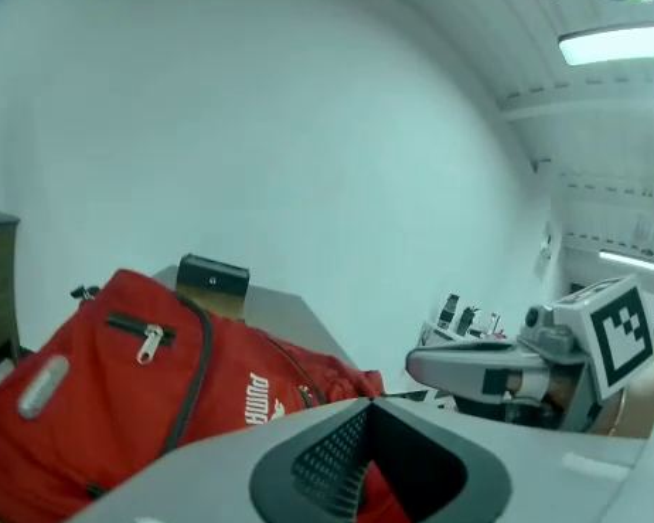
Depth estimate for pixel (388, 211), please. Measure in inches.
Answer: 44.8
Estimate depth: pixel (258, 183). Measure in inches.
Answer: 35.4
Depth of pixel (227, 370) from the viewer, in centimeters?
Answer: 18.7
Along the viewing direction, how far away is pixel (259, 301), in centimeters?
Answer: 76.8
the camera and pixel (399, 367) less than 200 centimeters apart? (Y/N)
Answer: Y
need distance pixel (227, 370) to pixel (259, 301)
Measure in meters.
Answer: 0.600
